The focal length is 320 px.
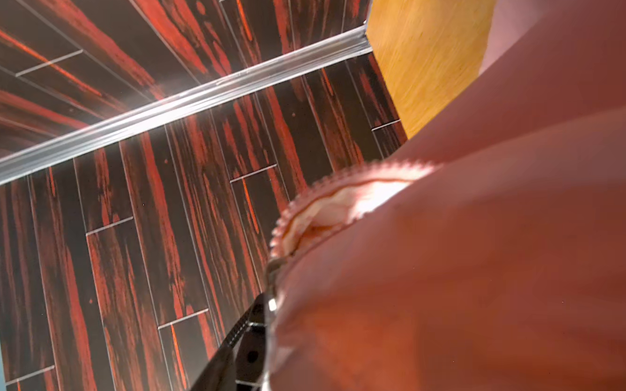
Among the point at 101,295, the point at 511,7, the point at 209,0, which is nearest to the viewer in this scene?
the point at 511,7

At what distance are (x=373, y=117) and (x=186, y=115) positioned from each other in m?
0.435

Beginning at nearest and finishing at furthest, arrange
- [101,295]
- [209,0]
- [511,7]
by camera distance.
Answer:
[511,7], [209,0], [101,295]

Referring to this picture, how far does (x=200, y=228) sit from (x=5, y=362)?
483mm

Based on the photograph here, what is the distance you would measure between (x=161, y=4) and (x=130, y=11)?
0.147 ft

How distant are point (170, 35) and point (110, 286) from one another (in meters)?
0.504

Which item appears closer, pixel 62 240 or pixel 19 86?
pixel 19 86

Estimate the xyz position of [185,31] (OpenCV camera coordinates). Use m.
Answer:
(-0.217, -0.262, 0.515)

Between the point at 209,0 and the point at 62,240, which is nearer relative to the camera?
the point at 209,0

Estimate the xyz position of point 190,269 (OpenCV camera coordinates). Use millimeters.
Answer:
(-264, 148, 669)

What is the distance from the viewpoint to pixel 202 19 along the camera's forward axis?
503 mm

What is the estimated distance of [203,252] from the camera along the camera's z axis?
67.4 centimetres

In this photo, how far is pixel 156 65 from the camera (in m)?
0.570

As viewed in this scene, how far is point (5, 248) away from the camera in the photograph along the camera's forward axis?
0.687m

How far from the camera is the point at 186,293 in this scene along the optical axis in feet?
2.171

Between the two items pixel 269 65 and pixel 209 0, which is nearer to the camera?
pixel 209 0

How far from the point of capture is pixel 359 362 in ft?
0.204

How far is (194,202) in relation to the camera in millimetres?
690

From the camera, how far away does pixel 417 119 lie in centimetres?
55.4

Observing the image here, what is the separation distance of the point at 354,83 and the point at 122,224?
23.80 inches

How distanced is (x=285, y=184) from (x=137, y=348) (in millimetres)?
445

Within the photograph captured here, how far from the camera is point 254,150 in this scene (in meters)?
0.706

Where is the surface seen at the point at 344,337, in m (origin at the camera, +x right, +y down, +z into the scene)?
(0.006, 0.027, 0.065)
